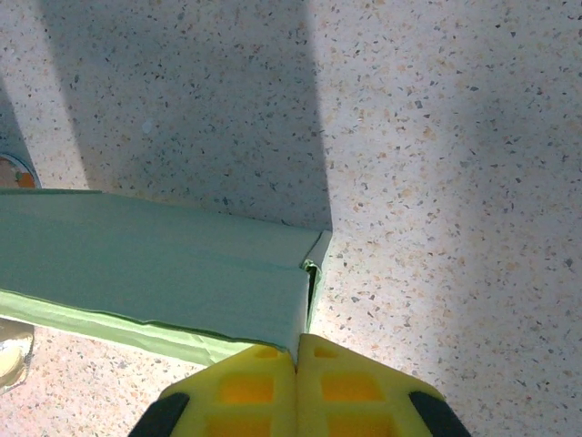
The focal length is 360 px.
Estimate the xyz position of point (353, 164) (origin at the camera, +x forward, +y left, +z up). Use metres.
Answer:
(0.201, -0.034, 0.033)

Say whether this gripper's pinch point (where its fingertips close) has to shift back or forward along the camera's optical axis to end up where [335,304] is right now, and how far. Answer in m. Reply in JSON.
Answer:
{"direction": "forward", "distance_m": 0.116}

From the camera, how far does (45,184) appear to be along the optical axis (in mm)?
252

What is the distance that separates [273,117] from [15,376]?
261 mm

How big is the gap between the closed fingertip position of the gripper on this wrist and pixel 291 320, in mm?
17

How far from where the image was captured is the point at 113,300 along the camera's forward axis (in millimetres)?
80

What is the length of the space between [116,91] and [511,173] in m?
0.243

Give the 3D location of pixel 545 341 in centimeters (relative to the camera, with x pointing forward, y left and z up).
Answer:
(18.5, -13.3, -6.3)

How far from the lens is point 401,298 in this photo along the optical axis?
200mm

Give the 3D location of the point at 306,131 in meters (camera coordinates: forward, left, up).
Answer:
(0.206, -0.008, 0.052)

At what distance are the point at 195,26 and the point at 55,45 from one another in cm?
10.6

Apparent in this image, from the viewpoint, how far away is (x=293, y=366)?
0.073m

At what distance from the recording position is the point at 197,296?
85 millimetres

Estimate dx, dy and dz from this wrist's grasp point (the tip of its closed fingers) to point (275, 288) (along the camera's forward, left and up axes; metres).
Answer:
(0.001, 0.006, 0.017)

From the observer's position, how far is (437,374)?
0.650ft

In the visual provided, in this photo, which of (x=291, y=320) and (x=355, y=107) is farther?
(x=355, y=107)

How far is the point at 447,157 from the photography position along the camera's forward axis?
0.622ft

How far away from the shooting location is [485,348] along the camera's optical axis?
19.2 centimetres

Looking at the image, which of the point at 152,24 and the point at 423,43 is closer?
the point at 423,43

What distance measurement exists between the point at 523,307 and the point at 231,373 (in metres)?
0.177

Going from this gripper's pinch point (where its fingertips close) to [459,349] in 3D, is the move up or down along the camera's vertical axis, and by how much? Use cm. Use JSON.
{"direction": "down", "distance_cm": 3.5}

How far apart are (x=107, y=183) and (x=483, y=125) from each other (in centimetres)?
23.3

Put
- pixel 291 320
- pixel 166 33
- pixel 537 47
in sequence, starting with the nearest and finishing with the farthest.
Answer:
pixel 291 320 → pixel 537 47 → pixel 166 33

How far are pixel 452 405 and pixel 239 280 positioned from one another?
0.556ft

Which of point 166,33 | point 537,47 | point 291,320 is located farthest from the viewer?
point 166,33

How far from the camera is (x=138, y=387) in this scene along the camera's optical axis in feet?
0.803

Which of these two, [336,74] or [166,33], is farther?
[166,33]
